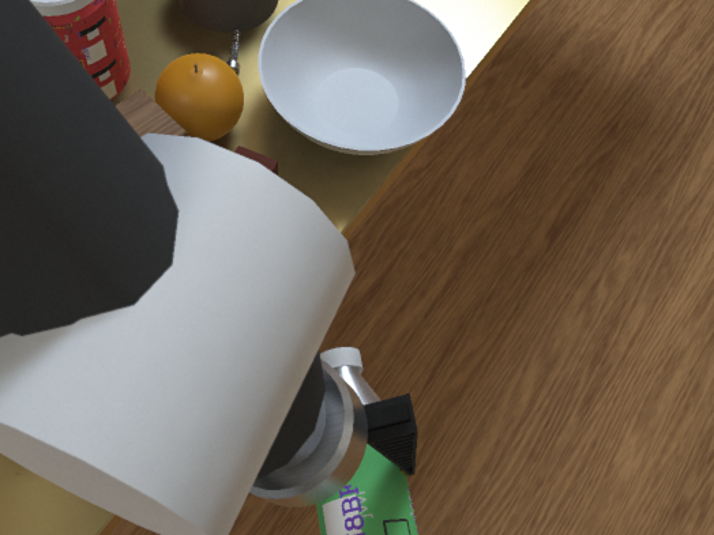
> What's the range from the camera to the bowl at pixel x=361, y=70?
about 0.829 m
> I want to know how far point x=331, y=63 is from the camera.
about 0.827 m
> camera to point x=142, y=162 distance pls
about 0.272 m
> Estimate the camera's range to the jar at pixel x=74, y=2.
about 0.671 m
> Tell me how far into the scene point x=408, y=44 sits, measured from the camera.
about 0.822 m
> Between the bowl at pixel x=361, y=70 and the jar at pixel x=74, y=2, how far is it?
about 0.279 m
> Please identify which of point x=435, y=90 and point x=570, y=234 is nearest the camera.
point x=435, y=90
> Given 0.5 m, is point x=206, y=138 nearer the camera than that? Return a boolean.
false
